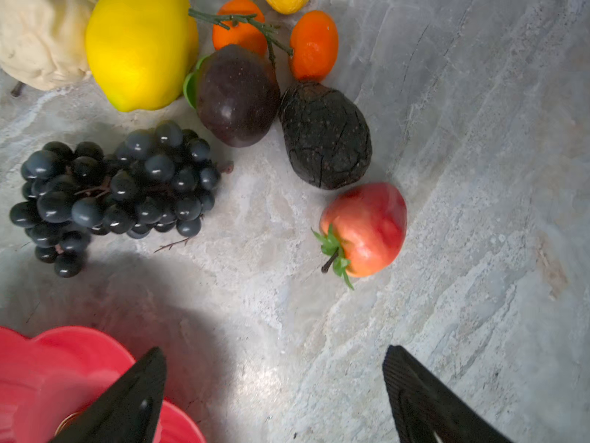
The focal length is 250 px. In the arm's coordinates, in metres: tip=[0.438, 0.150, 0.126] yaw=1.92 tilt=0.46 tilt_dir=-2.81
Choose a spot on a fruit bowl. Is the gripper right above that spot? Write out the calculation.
Fruit bowl: at (0, 386)
Going straight down, the gripper lands at: (271, 281)
Gap right in the image ≈ -0.226 m
Gap up in the image ≈ -0.080 m
Image right, in the arm's axes = (cos(yaw), sin(yaw)) = (cos(1.92), sin(1.92)) = (-0.342, 0.940)
Image up, in the arm's axes = (-sin(yaw), cos(yaw)) = (-0.940, -0.342)
Move = gap right × image right + gap up × image up = -0.226 × (-0.342, 0.940) + (-0.080) × (-0.940, -0.342) = (0.152, -0.185) m
New position = tip + move = (0.438, 0.150) + (0.152, -0.185) = (0.590, -0.035) m
Length of the move = √(0.152² + (-0.185)²) = 0.239 m
Lined up (within 0.02 m)? 0.239 ≥ 0.02, so no
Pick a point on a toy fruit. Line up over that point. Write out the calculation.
Toy fruit: at (364, 220)
Going straight down, the gripper lands at: (271, 281)
Gap right in the image ≈ 0.062 m
Gap up in the image ≈ 0.050 m
Image right, in the arm's axes = (cos(yaw), sin(yaw)) = (cos(1.92), sin(1.92)) = (-0.342, 0.940)
Image up, in the arm's axes = (-sin(yaw), cos(yaw)) = (-0.940, -0.342)
Move = gap right × image right + gap up × image up = 0.062 × (-0.342, 0.940) + 0.050 × (-0.940, -0.342) = (-0.068, 0.041) m
New position = tip + move = (0.438, 0.150) + (-0.068, 0.041) = (0.370, 0.191) m
Length of the move = √((-0.068)² + 0.041²) = 0.079 m
Lined up already (within 0.02 m)? 0.079 ≥ 0.02, so no
